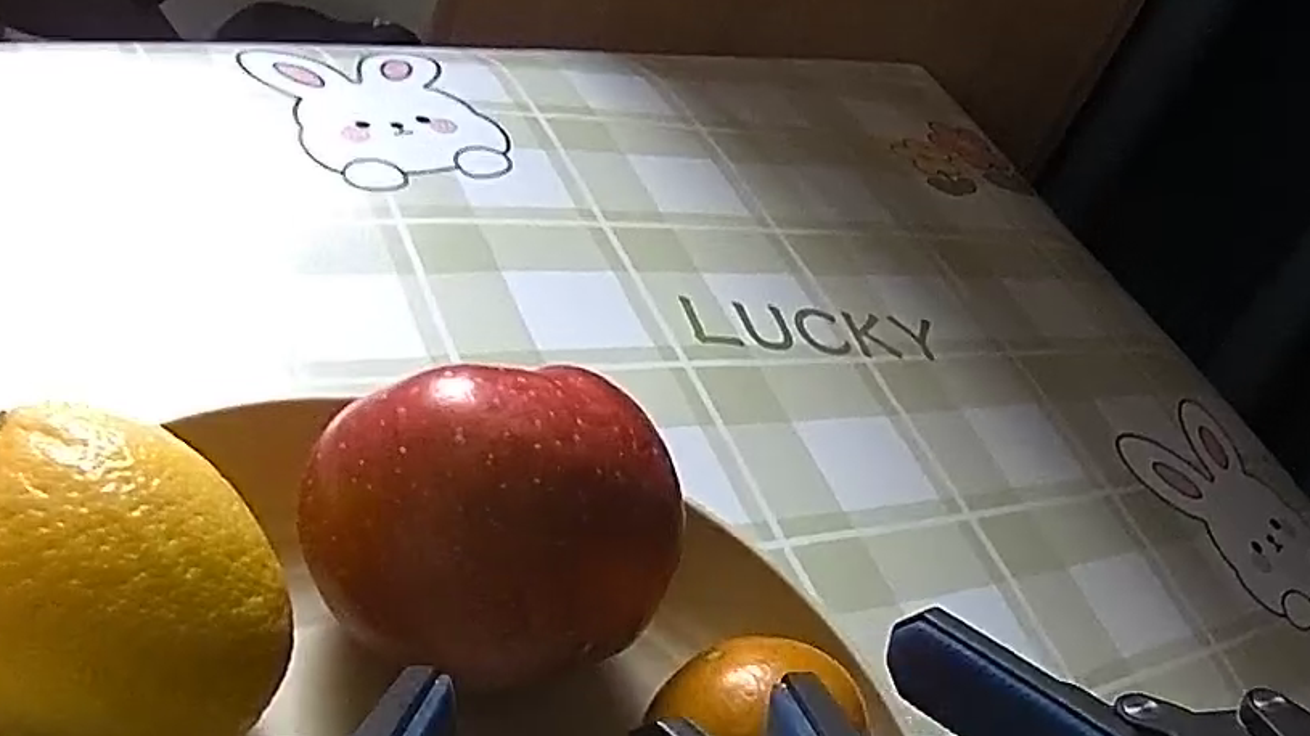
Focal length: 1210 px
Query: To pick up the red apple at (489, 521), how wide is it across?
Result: 66 mm
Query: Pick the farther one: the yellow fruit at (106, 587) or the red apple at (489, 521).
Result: the red apple
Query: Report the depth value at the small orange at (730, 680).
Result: 202 mm
